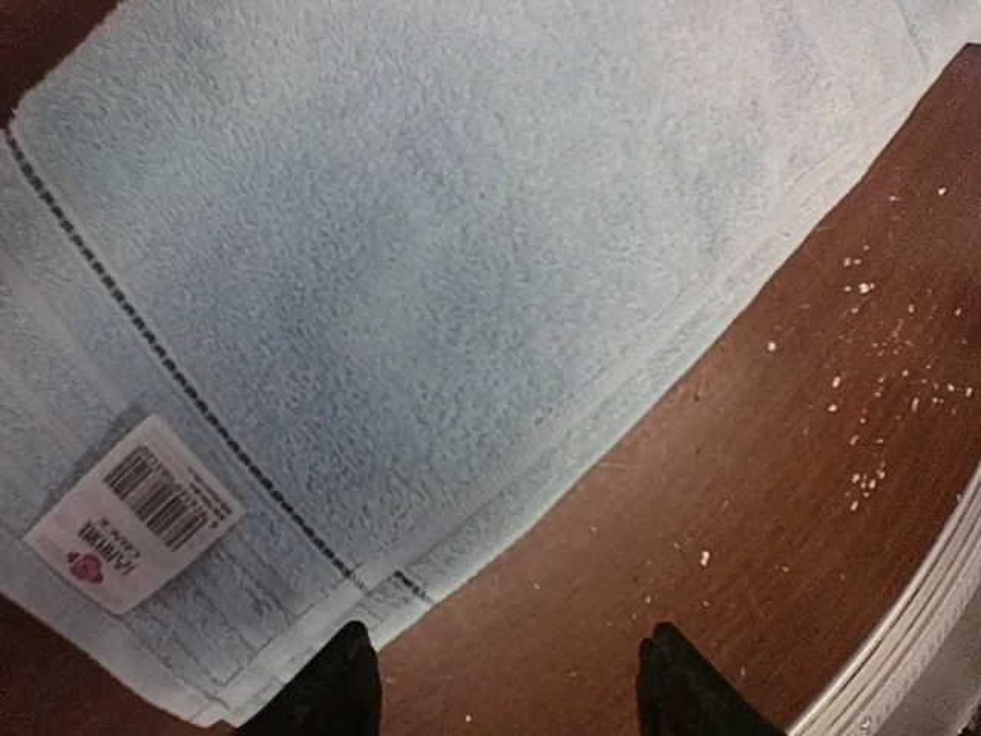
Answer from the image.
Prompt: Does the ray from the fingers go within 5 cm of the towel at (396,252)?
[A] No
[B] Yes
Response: A

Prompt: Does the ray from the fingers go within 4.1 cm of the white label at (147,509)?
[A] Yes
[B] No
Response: B

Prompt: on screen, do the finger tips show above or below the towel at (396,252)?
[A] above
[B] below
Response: B

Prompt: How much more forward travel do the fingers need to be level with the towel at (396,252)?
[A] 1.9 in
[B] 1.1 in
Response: A

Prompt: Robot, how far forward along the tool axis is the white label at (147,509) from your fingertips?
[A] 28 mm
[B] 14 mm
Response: B

